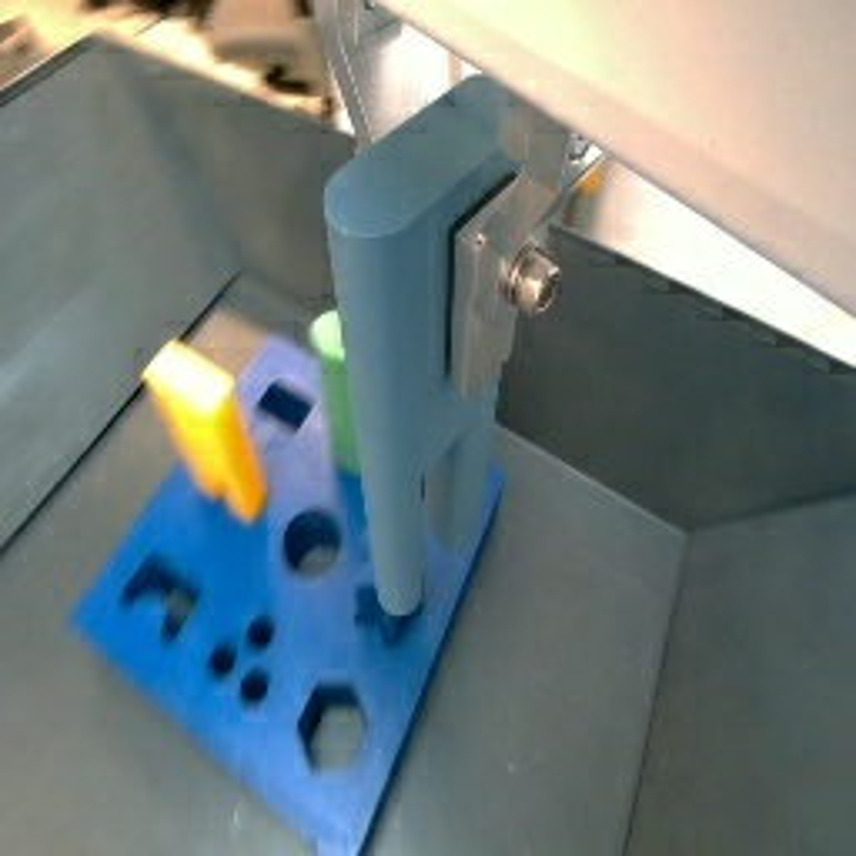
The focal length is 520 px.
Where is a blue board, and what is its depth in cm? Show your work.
Position in the image: (262, 653)
Edges: (157, 494), (429, 676)
Size in the image = √((429 − 157)² + (676 − 494)²) = 327 px
Actual size ≈ 22.7 cm
Distance from the camera = focal length × actual size / size in the image = 520 × 22.7 / 327 = 36.1 cm
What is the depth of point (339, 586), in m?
0.365
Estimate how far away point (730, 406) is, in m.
0.375
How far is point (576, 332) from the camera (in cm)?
41.3
